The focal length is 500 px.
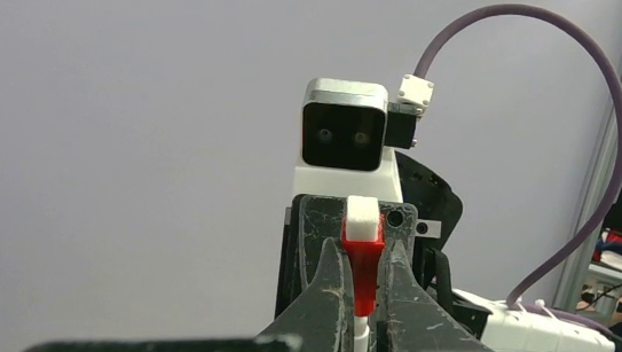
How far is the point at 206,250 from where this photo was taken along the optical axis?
70.1 centimetres

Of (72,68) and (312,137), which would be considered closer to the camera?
(312,137)

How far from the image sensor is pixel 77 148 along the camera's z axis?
26.95 inches

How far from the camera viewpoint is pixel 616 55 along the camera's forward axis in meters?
0.664

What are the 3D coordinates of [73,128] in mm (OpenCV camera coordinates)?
(-306, -61, 681)

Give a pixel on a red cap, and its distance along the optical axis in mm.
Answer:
(362, 255), 139 mm

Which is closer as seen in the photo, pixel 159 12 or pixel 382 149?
pixel 382 149

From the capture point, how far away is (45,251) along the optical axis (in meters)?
0.701

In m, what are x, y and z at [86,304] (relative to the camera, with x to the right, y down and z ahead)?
(-0.304, 0.176, 0.709)

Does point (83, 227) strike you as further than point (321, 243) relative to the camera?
Yes

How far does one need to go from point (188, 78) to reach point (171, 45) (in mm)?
47

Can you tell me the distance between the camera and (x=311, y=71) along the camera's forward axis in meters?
0.670

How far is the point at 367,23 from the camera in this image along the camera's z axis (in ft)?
2.168

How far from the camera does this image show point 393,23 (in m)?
0.661

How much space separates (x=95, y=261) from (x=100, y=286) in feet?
0.112

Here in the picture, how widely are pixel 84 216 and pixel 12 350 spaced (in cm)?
71.7

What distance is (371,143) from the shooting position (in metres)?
0.254

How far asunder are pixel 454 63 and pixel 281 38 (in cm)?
23.7
